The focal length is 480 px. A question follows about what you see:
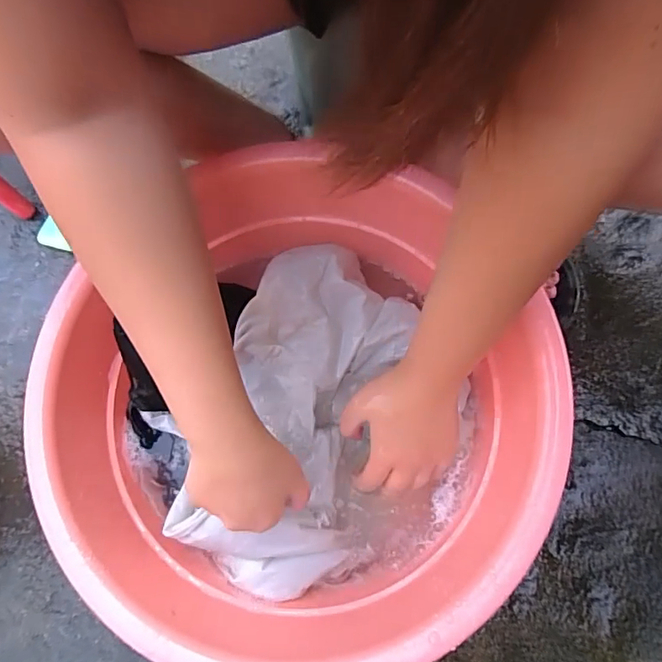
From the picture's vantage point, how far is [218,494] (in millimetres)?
336

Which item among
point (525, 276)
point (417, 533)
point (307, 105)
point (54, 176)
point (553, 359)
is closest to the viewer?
point (54, 176)

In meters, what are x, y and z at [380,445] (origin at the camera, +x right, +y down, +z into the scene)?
(0.043, 0.102, 0.415)

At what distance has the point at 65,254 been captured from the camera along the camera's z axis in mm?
631

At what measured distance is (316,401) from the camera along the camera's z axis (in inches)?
18.76

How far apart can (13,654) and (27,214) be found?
20.44 inches

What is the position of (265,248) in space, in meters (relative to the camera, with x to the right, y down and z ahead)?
(-0.070, -0.086, 0.520)

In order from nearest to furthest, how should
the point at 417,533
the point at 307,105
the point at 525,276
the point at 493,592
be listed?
1. the point at 525,276
2. the point at 493,592
3. the point at 417,533
4. the point at 307,105

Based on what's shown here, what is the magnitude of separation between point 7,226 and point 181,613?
1.784 feet

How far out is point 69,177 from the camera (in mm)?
268

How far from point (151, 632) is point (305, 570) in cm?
13.7

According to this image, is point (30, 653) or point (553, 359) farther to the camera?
point (30, 653)

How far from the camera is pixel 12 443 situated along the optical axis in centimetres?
54.9

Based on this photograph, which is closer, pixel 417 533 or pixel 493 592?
pixel 493 592

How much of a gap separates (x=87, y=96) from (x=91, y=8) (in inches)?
1.56

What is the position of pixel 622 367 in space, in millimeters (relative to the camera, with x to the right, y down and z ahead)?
(301, 40, 504)

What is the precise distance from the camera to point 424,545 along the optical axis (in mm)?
429

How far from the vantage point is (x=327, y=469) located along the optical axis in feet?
1.489

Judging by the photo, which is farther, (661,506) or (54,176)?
(661,506)

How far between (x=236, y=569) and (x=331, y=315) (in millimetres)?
253

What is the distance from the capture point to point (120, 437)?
475 millimetres

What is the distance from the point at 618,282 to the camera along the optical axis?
20.88 inches

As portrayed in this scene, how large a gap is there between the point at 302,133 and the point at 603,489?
552 millimetres
